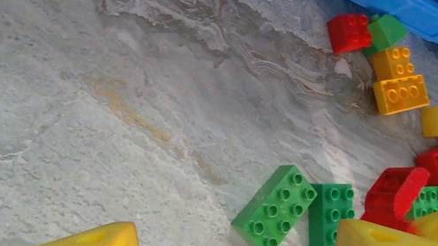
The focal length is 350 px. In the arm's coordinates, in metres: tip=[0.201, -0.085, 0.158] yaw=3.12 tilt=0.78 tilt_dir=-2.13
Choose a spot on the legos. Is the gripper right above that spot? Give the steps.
Legos: pixel (400, 94)
Where the gripper would land: (132, 206)
Offset right in the picture ≈ 0.243 m
Offset up in the picture ≈ 0.097 m
Picture right, in the arm's axes = (cos(yaw), sin(yaw)) = (cos(3.12), sin(3.12)) = (-1.000, 0.022)
Picture up, in the arm's axes = (-sin(yaw), cos(yaw)) = (-0.022, -1.000)
Move = offset right · picture right + offset up · picture up = 0.243 · (-1.000, 0.022) + 0.097 · (-0.022, -1.000) = (-0.245, -0.092) m
New position = tip + move = (0.201, -0.085) + (-0.245, -0.092) = (-0.044, -0.177) m
Length of the move = √((-0.245)² + (-0.092)²) = 0.262 m
Lined up (within 0.02 m)? 0.262 ≥ 0.02, so no
